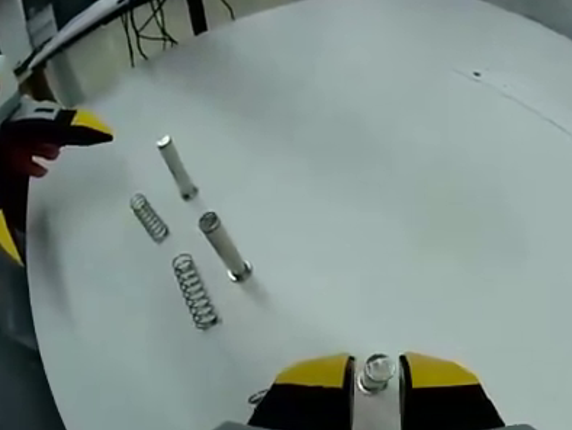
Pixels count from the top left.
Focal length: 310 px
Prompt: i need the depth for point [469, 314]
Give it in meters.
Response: 0.156 m

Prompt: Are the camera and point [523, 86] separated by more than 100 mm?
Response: yes

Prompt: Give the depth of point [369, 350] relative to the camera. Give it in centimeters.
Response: 15.7 cm

